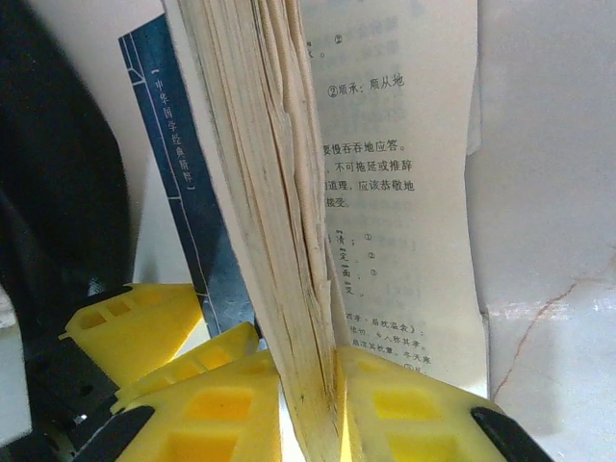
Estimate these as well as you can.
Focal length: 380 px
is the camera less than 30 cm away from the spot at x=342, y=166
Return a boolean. true
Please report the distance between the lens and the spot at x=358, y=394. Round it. Its depth is about 7 cm.
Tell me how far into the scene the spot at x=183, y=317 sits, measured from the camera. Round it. Close to 18 cm.
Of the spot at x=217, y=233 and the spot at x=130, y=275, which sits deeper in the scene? The spot at x=130, y=275 is the more distant one.
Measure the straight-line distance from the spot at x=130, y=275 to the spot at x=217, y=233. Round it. ~10 cm
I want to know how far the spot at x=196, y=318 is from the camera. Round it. That's 19 cm.
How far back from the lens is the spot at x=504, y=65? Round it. Depth: 10 cm.
